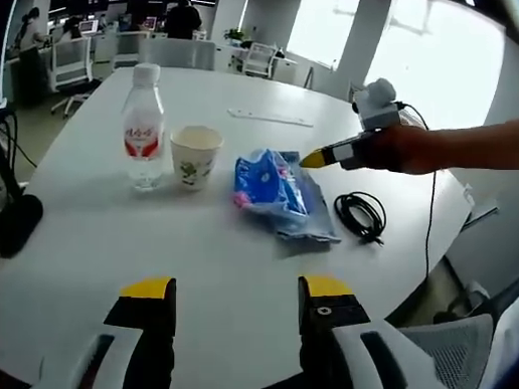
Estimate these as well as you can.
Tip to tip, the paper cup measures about 9.4 centimetres.
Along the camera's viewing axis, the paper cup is 27.8 centimetres out.
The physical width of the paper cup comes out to 5.6 centimetres.
